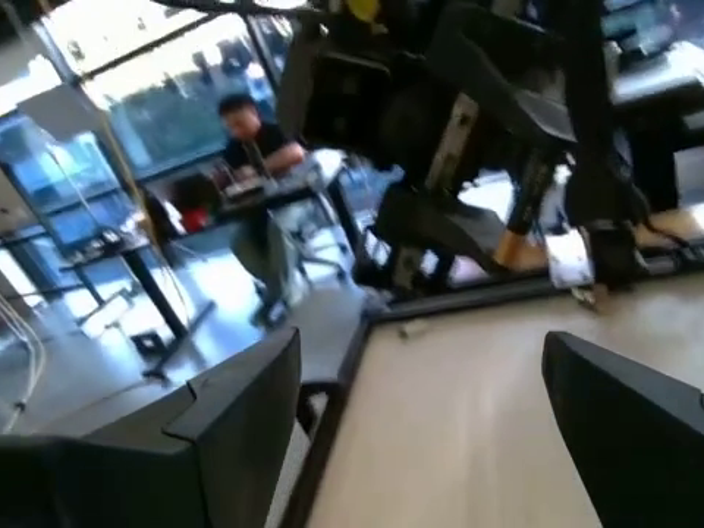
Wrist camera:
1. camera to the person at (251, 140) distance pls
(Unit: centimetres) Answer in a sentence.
The person at (251, 140) appears at a camera distance of 252.9 cm.
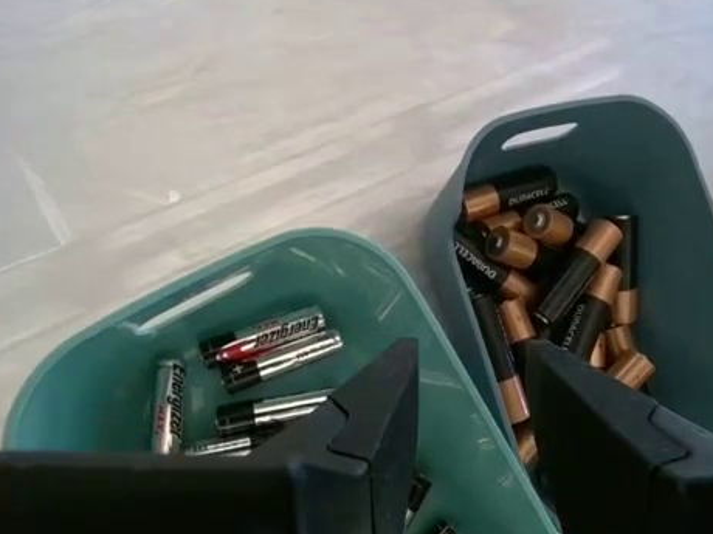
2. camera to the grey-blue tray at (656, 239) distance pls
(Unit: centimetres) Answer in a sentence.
The grey-blue tray at (656, 239) appears at a camera distance of 19.6 cm.
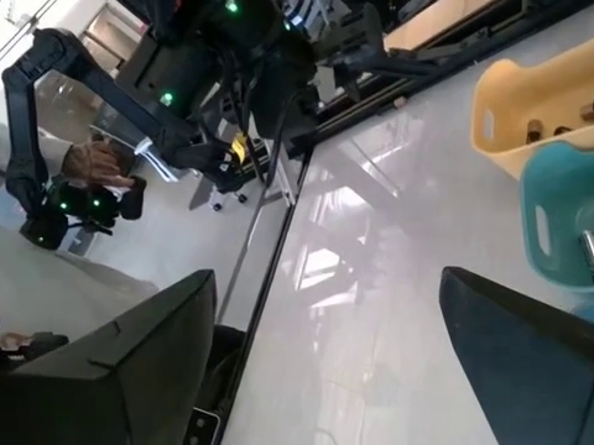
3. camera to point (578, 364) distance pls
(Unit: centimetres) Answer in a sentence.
Point (578, 364) appears at a camera distance of 6.3 cm.
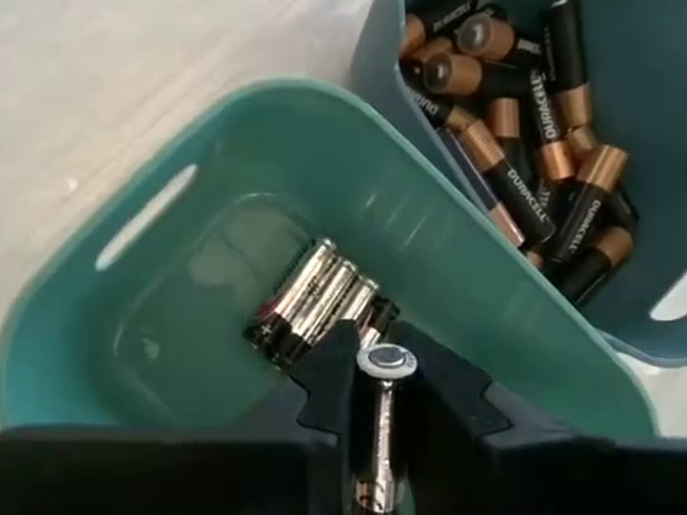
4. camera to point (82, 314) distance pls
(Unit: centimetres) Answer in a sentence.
Point (82, 314) appears at a camera distance of 10.1 cm.
